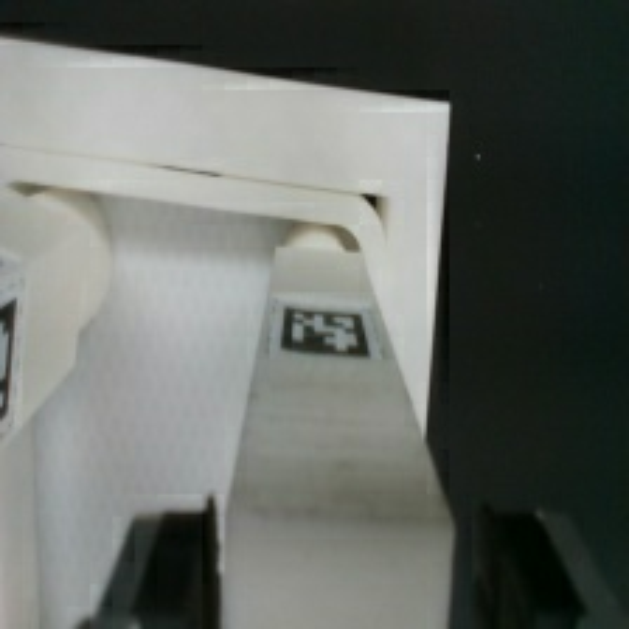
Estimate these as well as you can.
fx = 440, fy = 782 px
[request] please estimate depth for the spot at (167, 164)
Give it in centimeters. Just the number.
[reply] 15.9
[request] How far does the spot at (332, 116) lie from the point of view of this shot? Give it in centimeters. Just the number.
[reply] 16.0
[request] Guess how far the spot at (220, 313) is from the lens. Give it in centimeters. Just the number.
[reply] 19.4
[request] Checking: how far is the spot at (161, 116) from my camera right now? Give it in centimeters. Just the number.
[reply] 15.7
